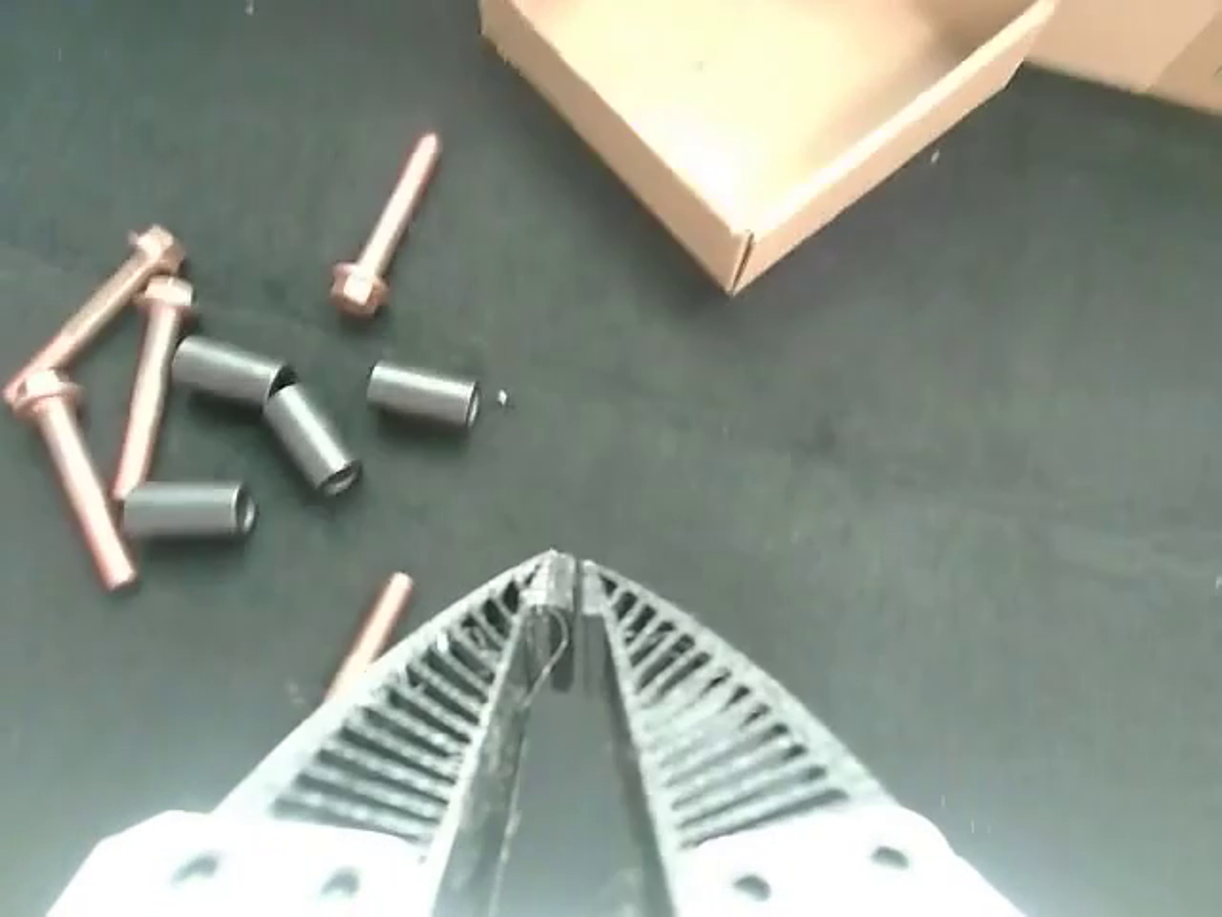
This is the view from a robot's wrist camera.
Question: Would you mind estimating how wide the dark metal sleeve seen at (294, 419) is (meters)?
Answer: 0.016 meters

Question: How long is the dark metal sleeve seen at (294, 419), measured along its longest visible side (meters)?
Answer: 0.040 meters

Question: What's the range from the camera to the dark metal sleeve seen at (294, 419) (meters)?
Answer: 0.292 meters

